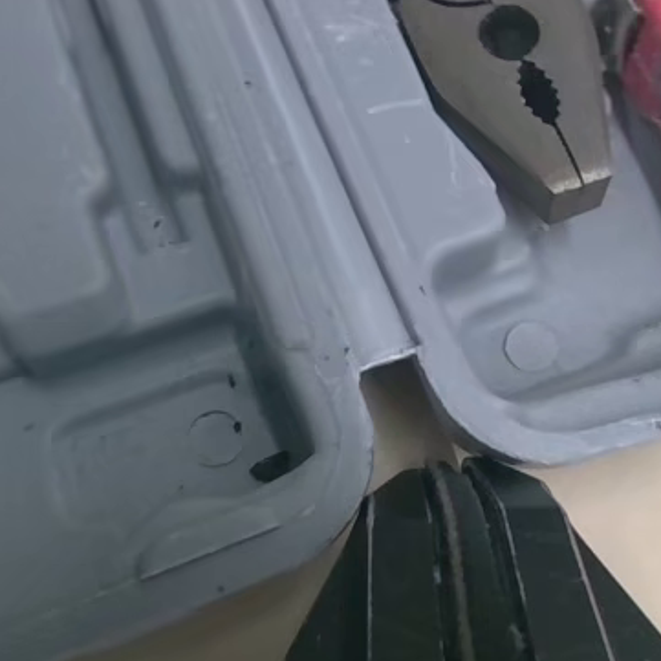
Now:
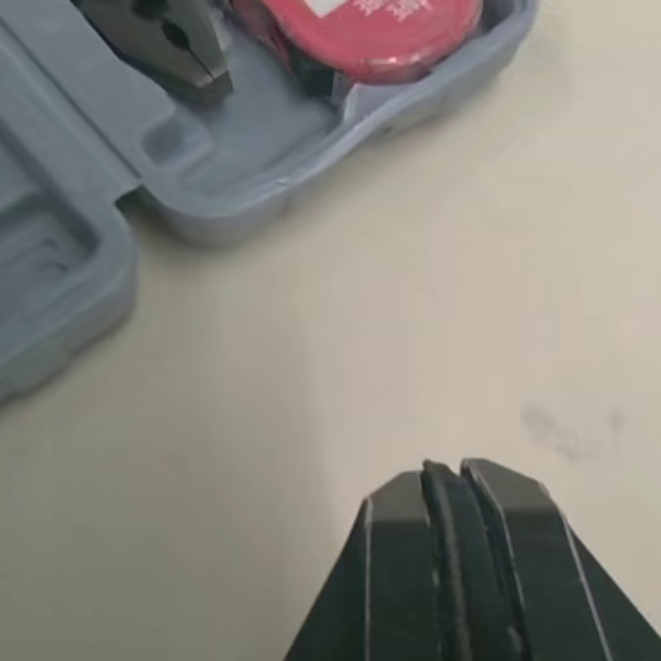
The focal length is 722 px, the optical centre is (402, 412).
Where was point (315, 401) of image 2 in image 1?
hidden
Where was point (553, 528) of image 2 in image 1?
on the gripper
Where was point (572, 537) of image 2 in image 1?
on the gripper
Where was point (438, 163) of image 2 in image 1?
hidden
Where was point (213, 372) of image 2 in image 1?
hidden
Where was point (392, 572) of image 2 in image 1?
on the gripper
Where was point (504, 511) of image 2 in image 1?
on the gripper
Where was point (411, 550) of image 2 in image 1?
on the gripper
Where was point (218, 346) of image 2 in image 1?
hidden
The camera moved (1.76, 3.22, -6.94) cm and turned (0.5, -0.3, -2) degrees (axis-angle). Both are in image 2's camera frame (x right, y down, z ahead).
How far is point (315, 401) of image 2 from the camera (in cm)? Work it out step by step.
Same point in image 1: hidden, so can't triangulate
Estimated depth ≈ 17.5 cm
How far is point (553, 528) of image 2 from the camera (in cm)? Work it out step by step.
Same point in image 1: it moves with the camera, so can't triangulate
Estimated depth ≈ 7.2 cm
